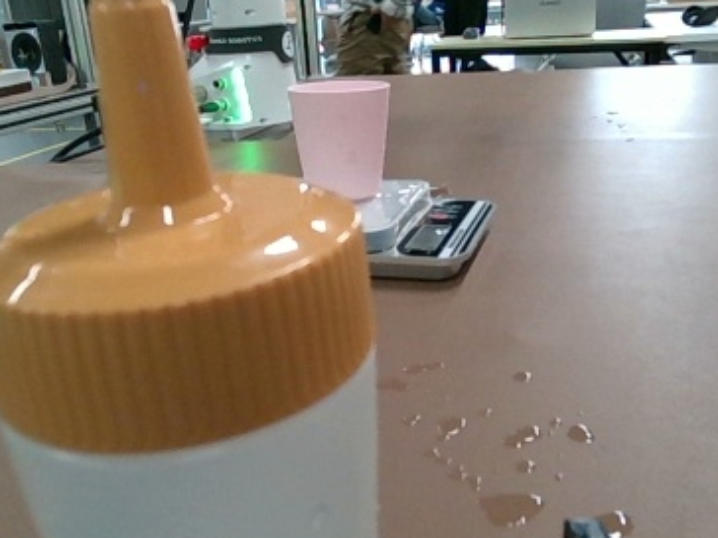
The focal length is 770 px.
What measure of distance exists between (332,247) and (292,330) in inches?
0.50

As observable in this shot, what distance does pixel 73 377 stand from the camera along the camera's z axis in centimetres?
9.2

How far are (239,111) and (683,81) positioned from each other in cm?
82.2

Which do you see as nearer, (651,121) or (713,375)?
(713,375)

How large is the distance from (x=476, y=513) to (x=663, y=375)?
0.469 ft

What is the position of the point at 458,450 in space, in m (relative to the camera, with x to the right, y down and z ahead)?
(0.043, 0.078, 0.330)

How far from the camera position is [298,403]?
100 millimetres

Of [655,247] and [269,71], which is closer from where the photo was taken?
[655,247]

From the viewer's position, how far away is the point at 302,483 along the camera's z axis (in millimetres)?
104

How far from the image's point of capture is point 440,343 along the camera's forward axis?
427 millimetres

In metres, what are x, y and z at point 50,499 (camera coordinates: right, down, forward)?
(-0.040, 0.030, 0.102)

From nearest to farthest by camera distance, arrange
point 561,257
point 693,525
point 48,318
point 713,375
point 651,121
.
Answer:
point 48,318 < point 693,525 < point 713,375 < point 561,257 < point 651,121

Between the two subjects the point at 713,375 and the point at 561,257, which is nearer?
the point at 713,375

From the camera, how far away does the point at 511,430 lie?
0.340 meters

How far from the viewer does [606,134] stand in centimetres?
94.3

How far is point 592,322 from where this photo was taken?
43.8cm

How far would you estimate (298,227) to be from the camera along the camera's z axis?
0.339 feet

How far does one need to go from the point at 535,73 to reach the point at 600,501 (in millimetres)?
1433

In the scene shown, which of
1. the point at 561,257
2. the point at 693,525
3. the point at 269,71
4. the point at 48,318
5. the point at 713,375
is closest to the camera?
the point at 48,318

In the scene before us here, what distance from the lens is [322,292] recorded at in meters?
0.100

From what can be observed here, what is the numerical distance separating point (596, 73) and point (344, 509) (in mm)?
1572

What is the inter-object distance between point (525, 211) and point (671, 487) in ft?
1.278

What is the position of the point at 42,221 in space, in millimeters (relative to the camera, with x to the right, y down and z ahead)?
(-43, -6, 106)
